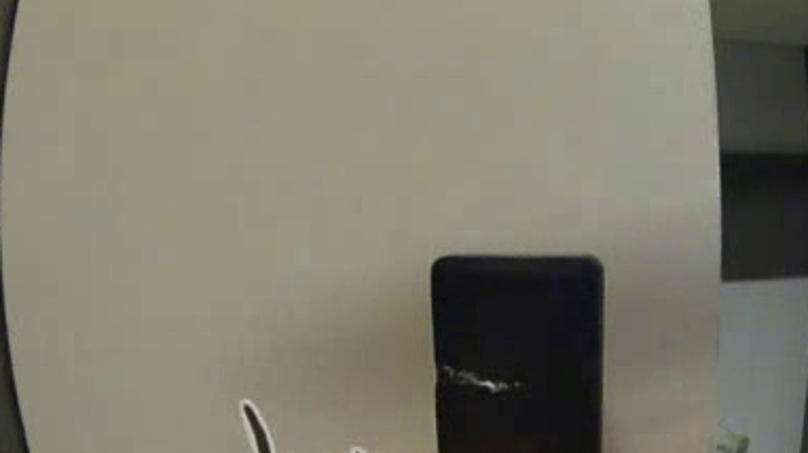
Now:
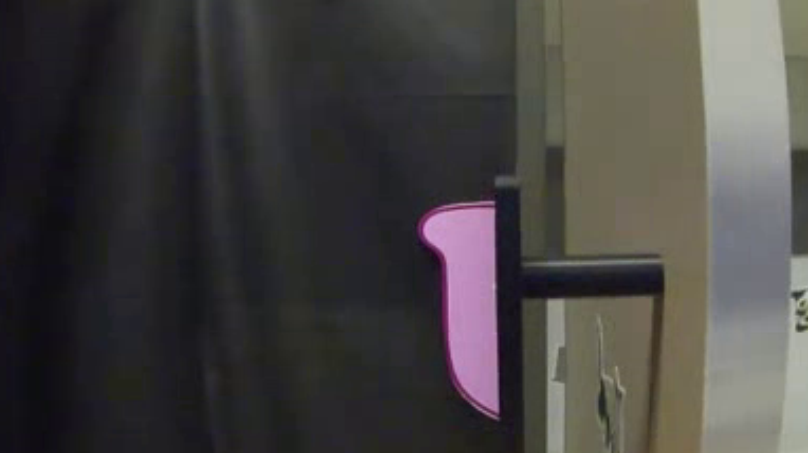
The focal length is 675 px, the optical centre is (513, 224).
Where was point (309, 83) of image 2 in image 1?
hidden
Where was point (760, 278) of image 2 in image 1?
moved
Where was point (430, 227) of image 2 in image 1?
hidden
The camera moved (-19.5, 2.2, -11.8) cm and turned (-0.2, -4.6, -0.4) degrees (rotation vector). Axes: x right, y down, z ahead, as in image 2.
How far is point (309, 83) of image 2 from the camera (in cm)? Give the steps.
Match in image 1: hidden, so can't triangulate
Estimated depth ≈ 77.0 cm
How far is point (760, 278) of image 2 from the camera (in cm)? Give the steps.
Match in image 1: it moved, so can't triangulate
Estimated depth ≈ 11.0 cm
